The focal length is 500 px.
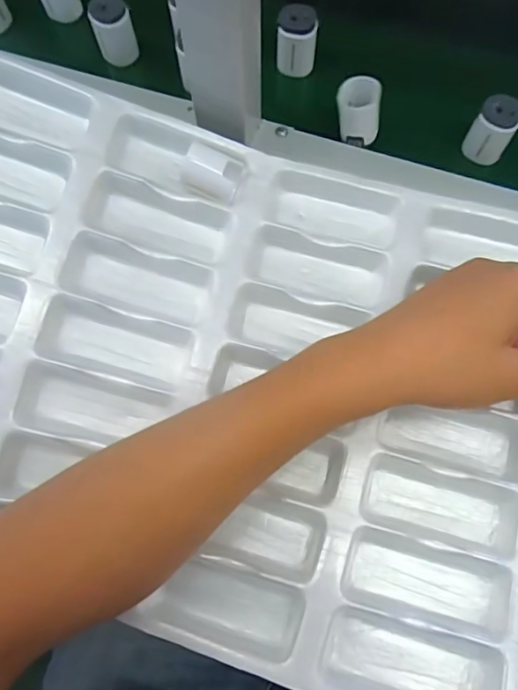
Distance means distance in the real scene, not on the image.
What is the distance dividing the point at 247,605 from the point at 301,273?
22.0 cm

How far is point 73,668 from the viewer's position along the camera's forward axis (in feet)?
1.35

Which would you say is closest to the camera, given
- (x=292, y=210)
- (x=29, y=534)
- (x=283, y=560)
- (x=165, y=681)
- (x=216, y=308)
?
(x=29, y=534)

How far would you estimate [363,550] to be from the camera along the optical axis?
0.29 meters

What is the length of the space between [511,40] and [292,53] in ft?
2.25

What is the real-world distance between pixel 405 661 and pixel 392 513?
8.0cm

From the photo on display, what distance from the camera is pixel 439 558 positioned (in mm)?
290

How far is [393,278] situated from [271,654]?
240mm

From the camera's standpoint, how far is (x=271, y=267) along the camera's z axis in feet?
1.16

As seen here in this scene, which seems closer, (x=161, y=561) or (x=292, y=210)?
(x=161, y=561)

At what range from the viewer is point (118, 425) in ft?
1.06

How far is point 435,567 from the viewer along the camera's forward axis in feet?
0.94

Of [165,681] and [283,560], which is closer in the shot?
[283,560]

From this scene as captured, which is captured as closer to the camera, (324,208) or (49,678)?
(324,208)

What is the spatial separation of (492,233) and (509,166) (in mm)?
731

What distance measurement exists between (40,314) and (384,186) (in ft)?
0.80

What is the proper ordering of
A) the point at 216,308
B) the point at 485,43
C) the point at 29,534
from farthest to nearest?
the point at 485,43 → the point at 216,308 → the point at 29,534

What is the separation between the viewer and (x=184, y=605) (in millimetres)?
291

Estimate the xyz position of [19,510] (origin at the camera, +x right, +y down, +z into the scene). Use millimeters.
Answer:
(-124, 86, 255)

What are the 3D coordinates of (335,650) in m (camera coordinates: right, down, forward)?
(0.043, 0.172, 0.267)

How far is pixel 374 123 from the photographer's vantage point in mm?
384

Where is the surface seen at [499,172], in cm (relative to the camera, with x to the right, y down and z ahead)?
(46.0, -32.7, 97.1)

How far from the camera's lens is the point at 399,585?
28.3 cm
